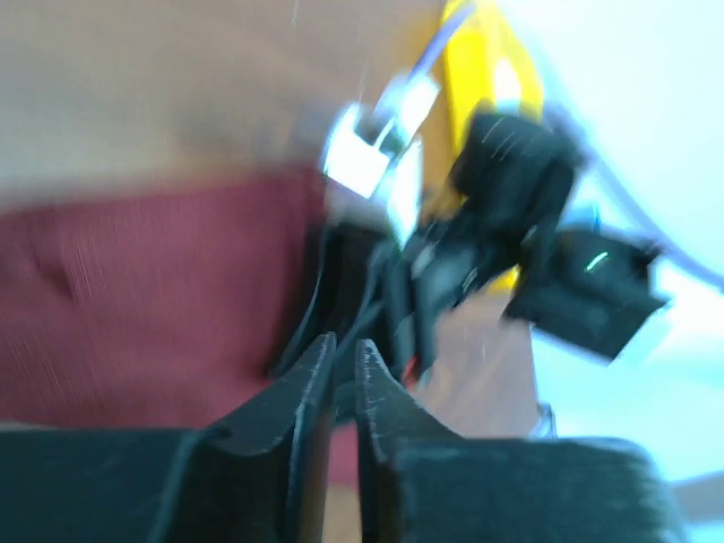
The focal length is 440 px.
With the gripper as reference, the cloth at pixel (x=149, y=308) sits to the left.
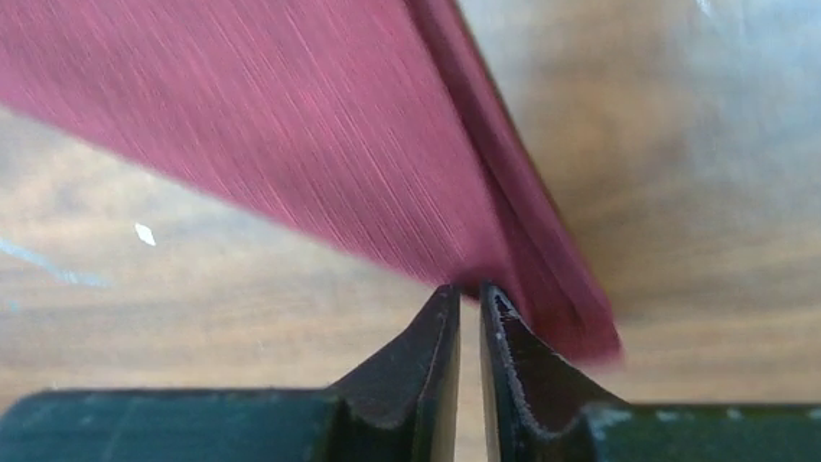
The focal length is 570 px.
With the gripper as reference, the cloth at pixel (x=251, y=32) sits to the left.
